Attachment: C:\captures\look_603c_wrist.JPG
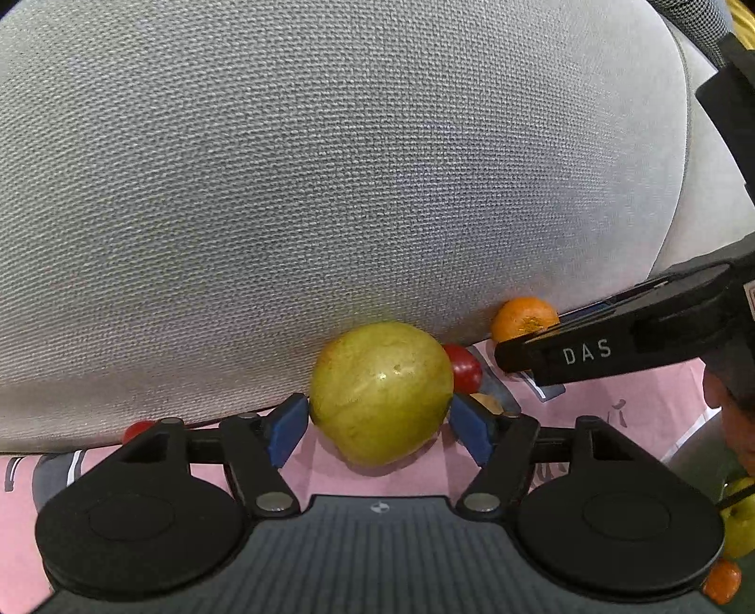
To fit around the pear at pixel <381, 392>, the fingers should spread 66 mm.
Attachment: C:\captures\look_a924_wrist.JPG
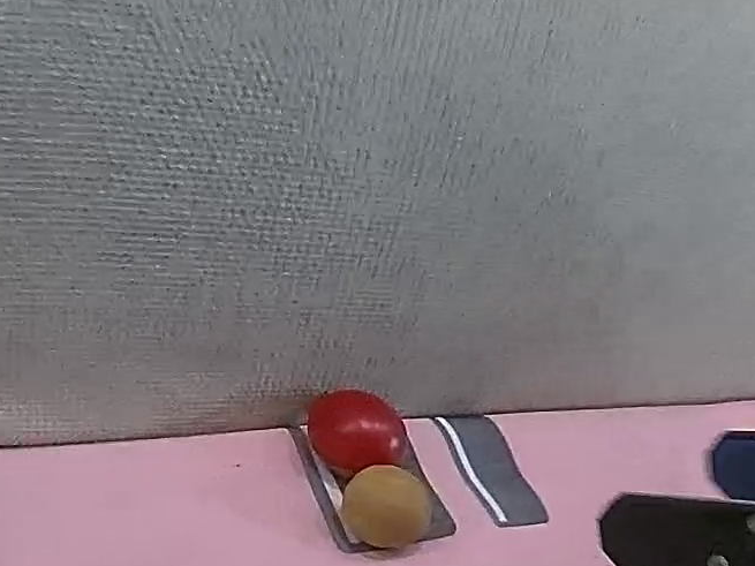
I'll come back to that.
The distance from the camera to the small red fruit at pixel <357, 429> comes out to 284 mm.
